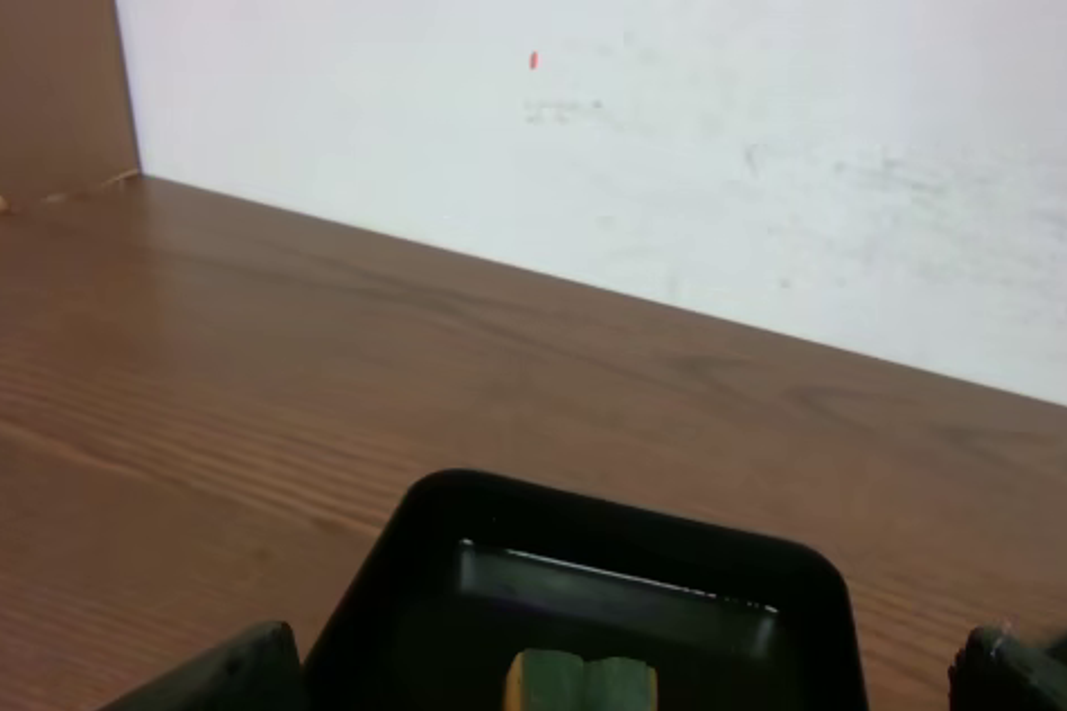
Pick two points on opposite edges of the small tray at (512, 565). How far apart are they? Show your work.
Physical span ~ 20.0 cm
Edge pixels: (321, 638), (855, 641)
Apparent span = sqrt((855 - 321)**2 + (641 - 638)**2) = 534 px
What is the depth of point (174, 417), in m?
0.386
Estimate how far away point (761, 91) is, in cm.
52.9
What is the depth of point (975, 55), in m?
0.493
